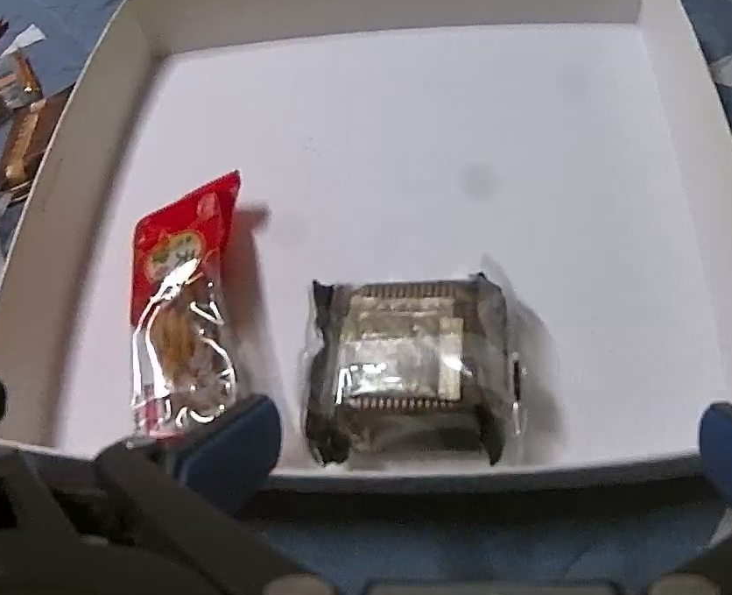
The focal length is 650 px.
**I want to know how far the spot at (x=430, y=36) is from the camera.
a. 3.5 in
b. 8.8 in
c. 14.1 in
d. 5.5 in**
c

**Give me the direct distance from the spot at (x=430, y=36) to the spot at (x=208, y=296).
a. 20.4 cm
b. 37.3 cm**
a

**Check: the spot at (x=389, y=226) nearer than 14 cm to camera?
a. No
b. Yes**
a

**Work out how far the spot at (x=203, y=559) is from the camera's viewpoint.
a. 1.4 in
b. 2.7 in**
b

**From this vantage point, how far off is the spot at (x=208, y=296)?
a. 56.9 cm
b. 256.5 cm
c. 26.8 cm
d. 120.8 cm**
c

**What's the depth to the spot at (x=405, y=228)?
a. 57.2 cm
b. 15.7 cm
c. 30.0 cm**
c

